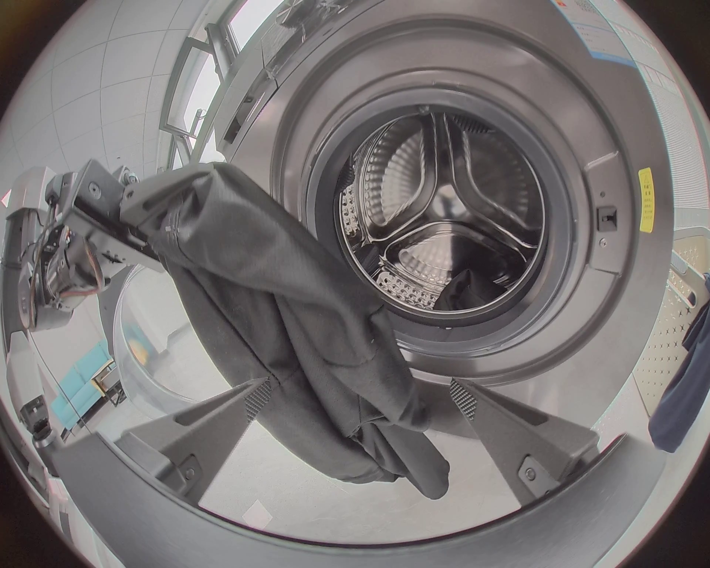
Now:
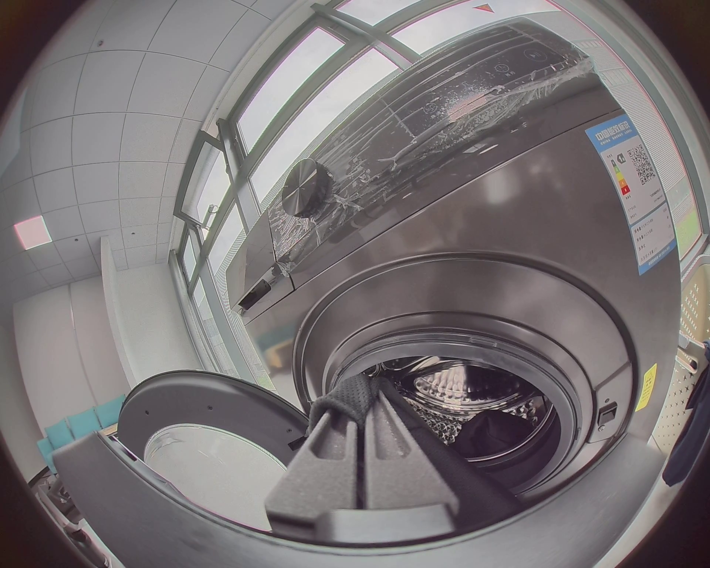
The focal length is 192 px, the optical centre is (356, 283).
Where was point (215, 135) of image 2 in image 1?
[204, 40]
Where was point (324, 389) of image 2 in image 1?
[299, 194]
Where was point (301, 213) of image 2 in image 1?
[290, 22]
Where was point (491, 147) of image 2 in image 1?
out of view
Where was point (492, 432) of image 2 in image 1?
[473, 288]
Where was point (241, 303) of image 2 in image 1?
[226, 137]
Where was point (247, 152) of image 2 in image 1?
[239, 50]
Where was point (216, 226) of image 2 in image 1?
[204, 132]
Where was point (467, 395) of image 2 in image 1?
[452, 270]
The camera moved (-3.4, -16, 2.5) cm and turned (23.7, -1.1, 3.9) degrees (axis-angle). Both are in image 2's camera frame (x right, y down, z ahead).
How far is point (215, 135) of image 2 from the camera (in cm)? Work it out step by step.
Same point in image 1: (204, 40)
Lens distortion: too large to triangulate
Depth by eye ~ 140.0 cm
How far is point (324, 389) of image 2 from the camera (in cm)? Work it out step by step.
Same point in image 1: (299, 194)
Lens distortion: too large to triangulate
Depth by eye ~ 25.9 cm
